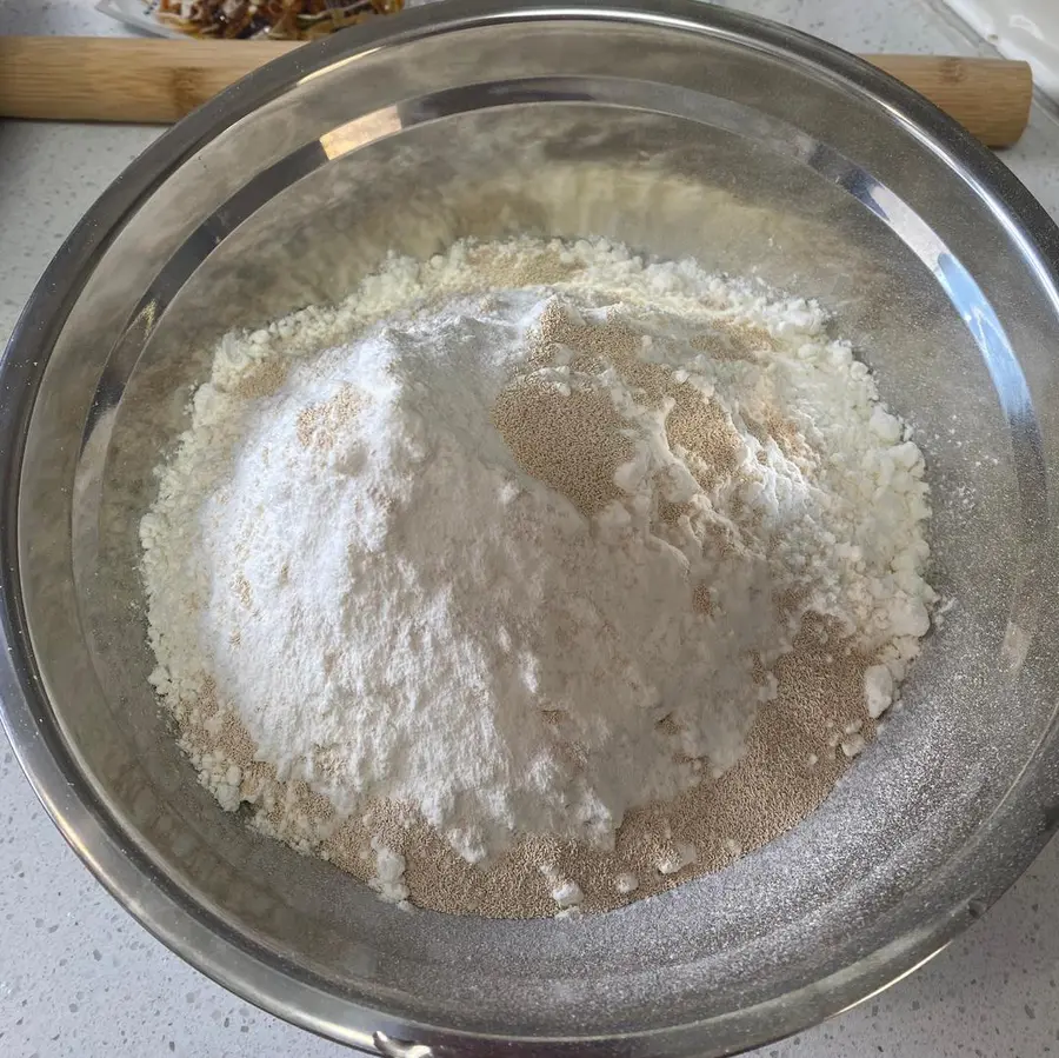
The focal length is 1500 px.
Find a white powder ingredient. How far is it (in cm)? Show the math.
Location: (512, 570)
Opposite edges: (153, 617), (918, 464)
Size in pixels = √((918 - 153)² + (617 - 464)²) = 780 px
Real size ≈ 19.0 cm
Depth = focal length × real size / size in pixels = 1500 × 19.0 / 780 = 36.5 cm
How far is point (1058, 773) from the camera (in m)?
0.334
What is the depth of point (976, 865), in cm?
33.2
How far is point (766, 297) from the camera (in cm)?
42.6
